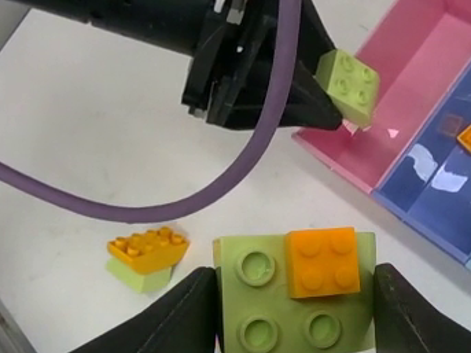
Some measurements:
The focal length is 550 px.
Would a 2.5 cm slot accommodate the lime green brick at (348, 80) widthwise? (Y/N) N
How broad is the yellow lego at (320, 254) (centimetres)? 1.8 cm
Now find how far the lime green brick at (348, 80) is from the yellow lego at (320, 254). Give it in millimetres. 225 mm
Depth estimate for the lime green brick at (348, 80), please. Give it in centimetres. 33.9 cm
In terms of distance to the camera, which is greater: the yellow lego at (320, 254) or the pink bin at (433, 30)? The pink bin
